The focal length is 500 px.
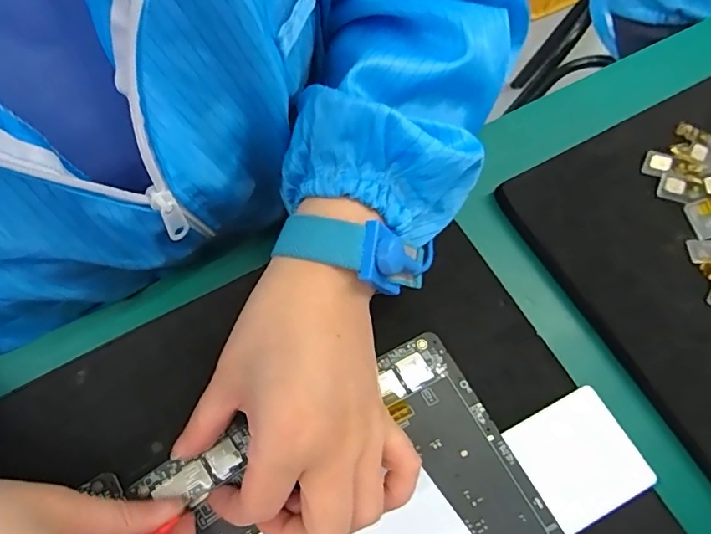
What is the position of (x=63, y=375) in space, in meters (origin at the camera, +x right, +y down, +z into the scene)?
(-0.157, 0.058, 0.246)

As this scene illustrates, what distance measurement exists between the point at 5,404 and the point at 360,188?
204 millimetres

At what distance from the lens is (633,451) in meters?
0.267

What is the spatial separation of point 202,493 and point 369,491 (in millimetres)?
84

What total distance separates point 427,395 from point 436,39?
17.2cm

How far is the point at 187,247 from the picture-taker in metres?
0.262

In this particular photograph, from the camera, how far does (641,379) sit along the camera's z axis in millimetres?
311

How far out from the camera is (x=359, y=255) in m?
0.218

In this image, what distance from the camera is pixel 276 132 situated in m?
0.249

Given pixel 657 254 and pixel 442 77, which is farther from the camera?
pixel 657 254

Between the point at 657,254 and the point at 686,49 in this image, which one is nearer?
the point at 657,254

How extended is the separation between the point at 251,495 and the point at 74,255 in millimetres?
132

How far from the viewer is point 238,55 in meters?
0.211

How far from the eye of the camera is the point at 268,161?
26.6cm

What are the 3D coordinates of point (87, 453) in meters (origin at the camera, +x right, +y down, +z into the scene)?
(-0.140, 0.097, 0.238)

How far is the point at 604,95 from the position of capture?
0.804m

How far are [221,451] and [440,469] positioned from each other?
0.110 m

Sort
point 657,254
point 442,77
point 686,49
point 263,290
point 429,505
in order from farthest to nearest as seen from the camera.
1. point 686,49
2. point 657,254
3. point 429,505
4. point 442,77
5. point 263,290

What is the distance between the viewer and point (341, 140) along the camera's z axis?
0.726 feet

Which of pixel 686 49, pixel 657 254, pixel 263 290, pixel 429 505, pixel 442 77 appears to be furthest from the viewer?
pixel 686 49

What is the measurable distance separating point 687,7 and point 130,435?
77.9 cm

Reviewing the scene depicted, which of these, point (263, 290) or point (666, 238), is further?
point (666, 238)

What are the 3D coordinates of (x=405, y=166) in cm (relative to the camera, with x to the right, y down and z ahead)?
(1.9, -4.3, 22.8)
